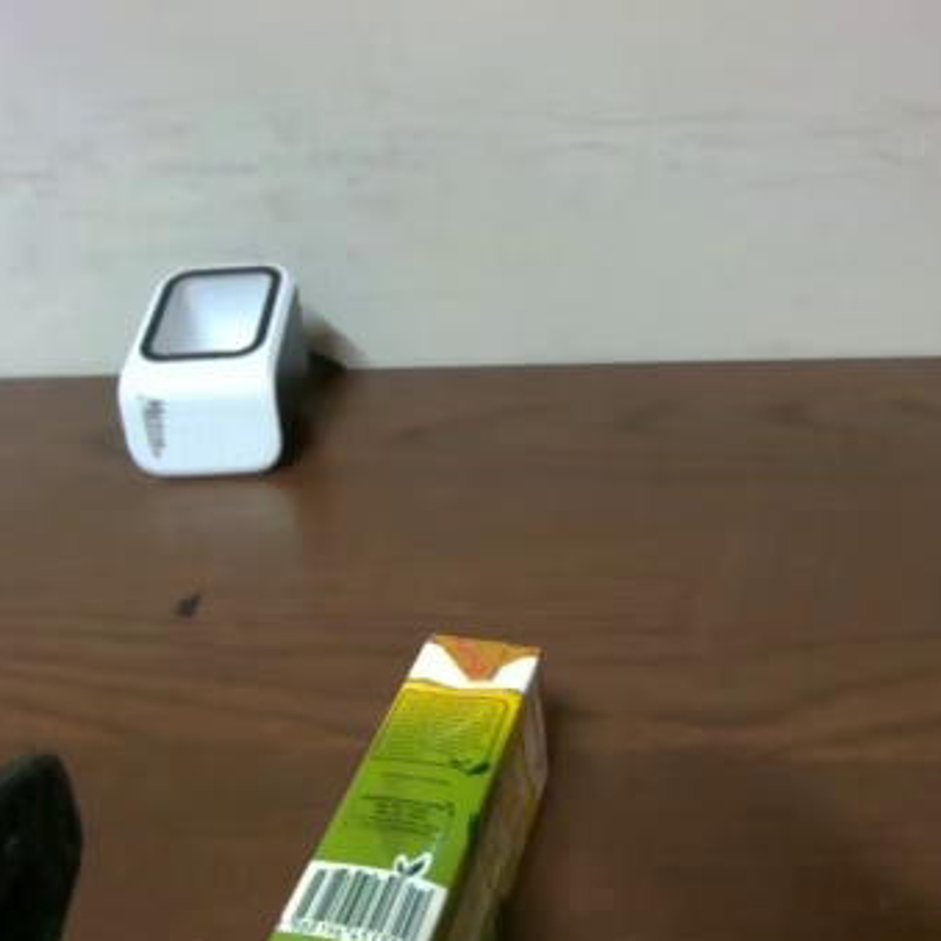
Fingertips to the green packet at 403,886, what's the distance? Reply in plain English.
The separation between the fingertips and the green packet at 403,886 measures 12.9 cm.
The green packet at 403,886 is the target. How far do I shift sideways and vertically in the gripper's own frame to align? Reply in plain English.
The alignment correction needed for the green packet at 403,886 in the gripper frame is 2.6 cm to the left and 9.8 cm down.
